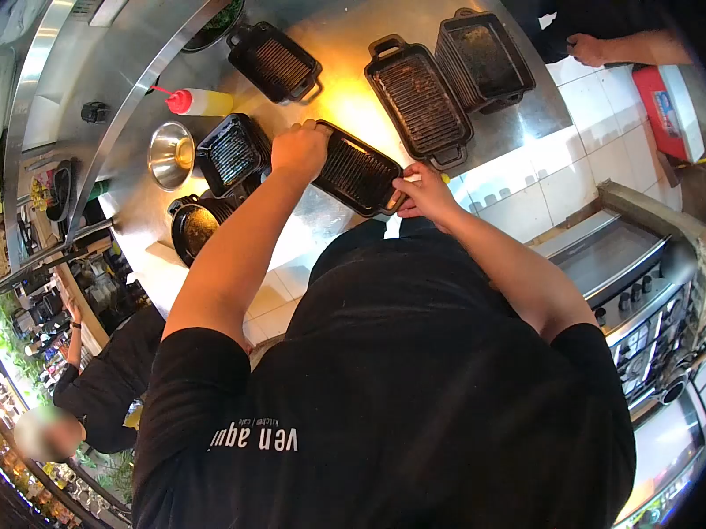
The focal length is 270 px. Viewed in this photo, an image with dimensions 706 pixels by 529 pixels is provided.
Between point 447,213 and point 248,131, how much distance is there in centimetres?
44.8

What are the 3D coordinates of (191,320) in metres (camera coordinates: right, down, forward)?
(-0.182, 0.064, 0.264)

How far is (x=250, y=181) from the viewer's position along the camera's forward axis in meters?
0.53

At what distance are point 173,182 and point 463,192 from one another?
3.972 ft

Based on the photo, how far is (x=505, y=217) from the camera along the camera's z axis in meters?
1.23

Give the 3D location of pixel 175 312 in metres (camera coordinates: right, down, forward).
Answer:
(-0.215, 0.059, 0.277)

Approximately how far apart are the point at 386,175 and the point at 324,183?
13.9 centimetres

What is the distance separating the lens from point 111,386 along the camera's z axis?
0.79 m

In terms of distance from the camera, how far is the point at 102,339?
3.262ft

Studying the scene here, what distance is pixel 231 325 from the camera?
0.971 ft

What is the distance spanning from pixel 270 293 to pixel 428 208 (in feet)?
4.40

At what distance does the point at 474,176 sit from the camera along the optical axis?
1.21 meters

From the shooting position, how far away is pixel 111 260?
1391 millimetres

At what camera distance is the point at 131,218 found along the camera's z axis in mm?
748

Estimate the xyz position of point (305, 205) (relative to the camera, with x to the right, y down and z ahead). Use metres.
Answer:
(-0.109, -0.139, 0.619)

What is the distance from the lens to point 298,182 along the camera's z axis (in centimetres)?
43.2

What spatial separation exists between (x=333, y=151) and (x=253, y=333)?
150.9cm
